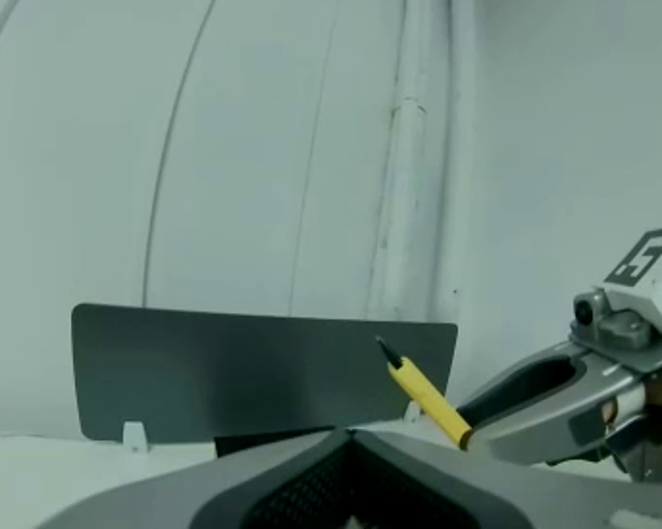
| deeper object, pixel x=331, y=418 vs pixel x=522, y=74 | pixel x=522, y=74 |
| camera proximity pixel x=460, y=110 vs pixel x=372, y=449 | pixel x=372, y=449 |
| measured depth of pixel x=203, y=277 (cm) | 56 |
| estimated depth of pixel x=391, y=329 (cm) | 60 |
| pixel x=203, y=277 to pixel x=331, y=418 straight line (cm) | 39 |
